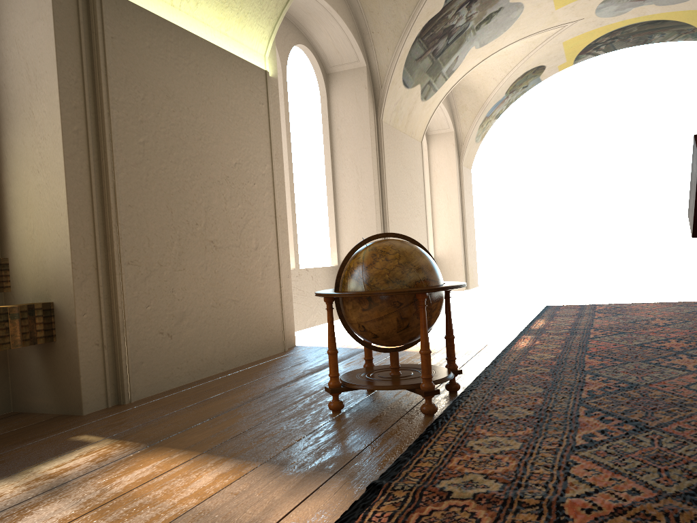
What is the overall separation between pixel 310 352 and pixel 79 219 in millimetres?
3776

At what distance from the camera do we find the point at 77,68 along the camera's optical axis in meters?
5.55

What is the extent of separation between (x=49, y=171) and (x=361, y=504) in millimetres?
4221

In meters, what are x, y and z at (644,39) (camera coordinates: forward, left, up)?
(18.72, -9.17, 7.27)

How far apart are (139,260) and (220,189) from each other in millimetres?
1696

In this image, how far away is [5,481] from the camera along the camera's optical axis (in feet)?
12.3

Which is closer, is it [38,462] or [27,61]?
[38,462]

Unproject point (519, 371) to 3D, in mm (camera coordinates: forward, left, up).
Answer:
(5956, -1690, -966)

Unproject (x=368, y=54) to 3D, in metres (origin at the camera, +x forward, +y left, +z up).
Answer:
(12.54, -0.42, 4.56)

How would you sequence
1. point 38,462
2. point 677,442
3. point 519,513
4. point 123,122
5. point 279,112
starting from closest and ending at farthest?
point 519,513 → point 677,442 → point 38,462 → point 123,122 → point 279,112

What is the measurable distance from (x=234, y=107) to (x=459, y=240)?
1318 cm

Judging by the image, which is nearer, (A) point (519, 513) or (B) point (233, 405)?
(A) point (519, 513)

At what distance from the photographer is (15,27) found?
551cm

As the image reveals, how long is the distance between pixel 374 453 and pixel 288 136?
831 centimetres

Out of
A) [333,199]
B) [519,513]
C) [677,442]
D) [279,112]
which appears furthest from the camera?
[333,199]

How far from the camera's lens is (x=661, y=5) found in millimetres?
16122

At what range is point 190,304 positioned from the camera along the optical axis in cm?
672

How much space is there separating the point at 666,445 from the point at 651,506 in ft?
3.15

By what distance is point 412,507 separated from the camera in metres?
2.89

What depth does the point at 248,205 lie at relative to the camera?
7930 millimetres

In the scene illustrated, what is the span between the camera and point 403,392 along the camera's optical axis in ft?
18.0

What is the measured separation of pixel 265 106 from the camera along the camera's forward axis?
8457mm

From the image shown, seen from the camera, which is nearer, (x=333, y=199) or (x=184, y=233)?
(x=184, y=233)
